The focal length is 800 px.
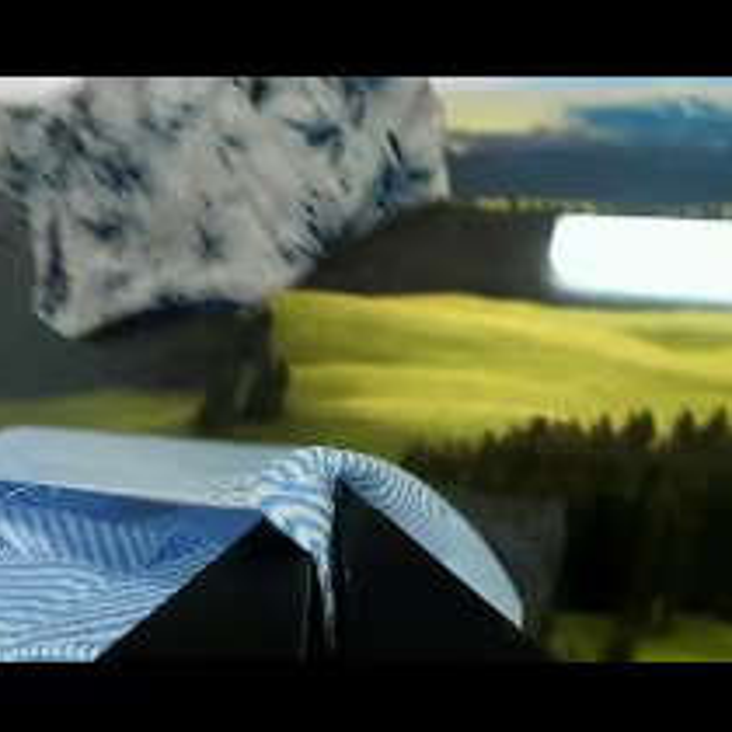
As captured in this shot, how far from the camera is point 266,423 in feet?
2.066

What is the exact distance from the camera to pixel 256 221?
2.194 feet

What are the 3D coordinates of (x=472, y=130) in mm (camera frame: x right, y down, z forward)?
(85, -188, 659)

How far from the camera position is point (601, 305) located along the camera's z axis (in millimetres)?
592

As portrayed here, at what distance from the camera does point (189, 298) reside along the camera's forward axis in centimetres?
68.1

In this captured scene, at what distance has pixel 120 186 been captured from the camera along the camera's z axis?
0.715 m

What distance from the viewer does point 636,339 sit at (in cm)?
57.7

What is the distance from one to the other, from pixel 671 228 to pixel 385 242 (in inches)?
8.27

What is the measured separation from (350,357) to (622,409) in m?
0.204

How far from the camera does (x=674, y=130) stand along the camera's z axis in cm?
61.3

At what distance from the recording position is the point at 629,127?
624 mm

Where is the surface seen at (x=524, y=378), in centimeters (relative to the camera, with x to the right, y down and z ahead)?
(11.5, 0.9, 58.9)

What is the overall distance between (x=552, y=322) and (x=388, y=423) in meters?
0.141

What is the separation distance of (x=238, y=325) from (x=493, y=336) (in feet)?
0.687

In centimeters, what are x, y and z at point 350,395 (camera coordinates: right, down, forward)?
(-1.2, 2.3, 62.0)

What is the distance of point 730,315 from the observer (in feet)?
1.857

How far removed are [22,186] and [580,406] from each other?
1.804 ft

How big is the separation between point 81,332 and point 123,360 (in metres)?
0.054
